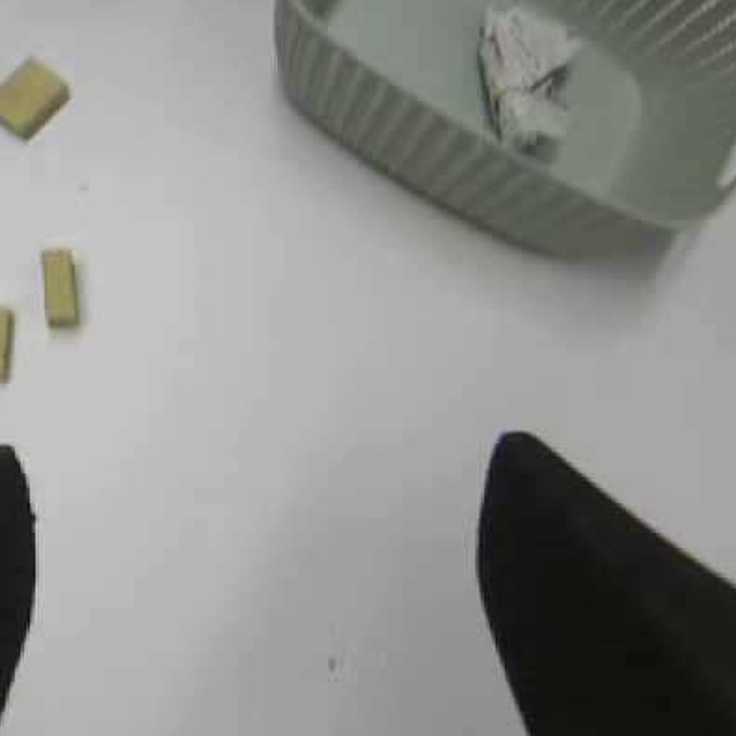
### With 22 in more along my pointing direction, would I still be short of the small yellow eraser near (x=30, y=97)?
No

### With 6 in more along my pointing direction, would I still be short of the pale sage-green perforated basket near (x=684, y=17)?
Yes

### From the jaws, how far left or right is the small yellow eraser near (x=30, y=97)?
Left: 95 mm

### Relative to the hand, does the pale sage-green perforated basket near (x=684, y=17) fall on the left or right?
Right

